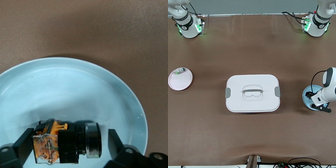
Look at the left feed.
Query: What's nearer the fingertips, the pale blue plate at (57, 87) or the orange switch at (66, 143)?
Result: The orange switch
